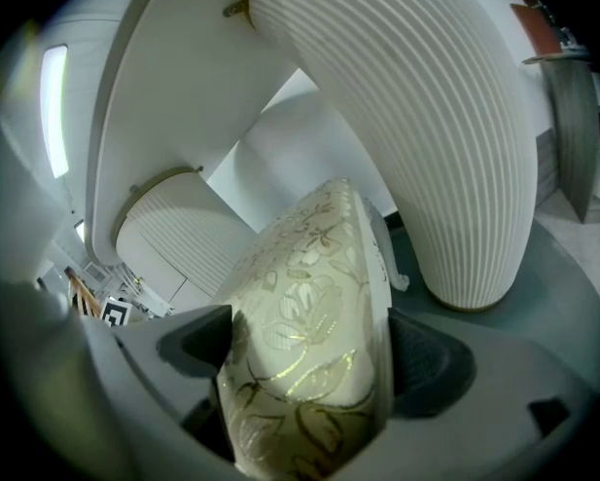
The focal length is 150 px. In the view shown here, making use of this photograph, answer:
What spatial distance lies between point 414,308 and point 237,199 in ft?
2.821

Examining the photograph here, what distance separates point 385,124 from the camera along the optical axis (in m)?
0.131

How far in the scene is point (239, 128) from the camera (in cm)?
42.7

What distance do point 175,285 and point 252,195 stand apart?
51.2cm

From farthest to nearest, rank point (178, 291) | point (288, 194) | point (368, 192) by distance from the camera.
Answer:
1. point (288, 194)
2. point (368, 192)
3. point (178, 291)

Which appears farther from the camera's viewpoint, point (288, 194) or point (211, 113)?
point (288, 194)

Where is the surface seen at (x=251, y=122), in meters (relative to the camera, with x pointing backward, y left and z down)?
(-0.447, 0.187, -0.445)

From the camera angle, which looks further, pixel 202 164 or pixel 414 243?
pixel 202 164

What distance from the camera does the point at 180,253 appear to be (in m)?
0.306

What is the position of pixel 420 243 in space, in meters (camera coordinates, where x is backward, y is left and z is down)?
(-0.259, -0.257, 0.009)

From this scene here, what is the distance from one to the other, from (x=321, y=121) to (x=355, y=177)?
0.814 feet

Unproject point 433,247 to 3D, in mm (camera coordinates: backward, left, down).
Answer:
(-222, -255, 16)

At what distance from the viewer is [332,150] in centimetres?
48.6

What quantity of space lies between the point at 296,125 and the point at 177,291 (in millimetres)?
660

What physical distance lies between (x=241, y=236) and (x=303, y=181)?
0.341 metres

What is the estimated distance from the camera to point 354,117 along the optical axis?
16.5cm

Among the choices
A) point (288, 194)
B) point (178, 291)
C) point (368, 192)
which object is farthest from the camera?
point (288, 194)

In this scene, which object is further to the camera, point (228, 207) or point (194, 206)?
point (228, 207)

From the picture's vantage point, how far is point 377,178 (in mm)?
504

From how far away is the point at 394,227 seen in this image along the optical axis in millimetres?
607

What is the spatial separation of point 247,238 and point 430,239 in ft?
1.560

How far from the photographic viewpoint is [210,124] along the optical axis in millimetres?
293

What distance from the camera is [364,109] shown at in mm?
136
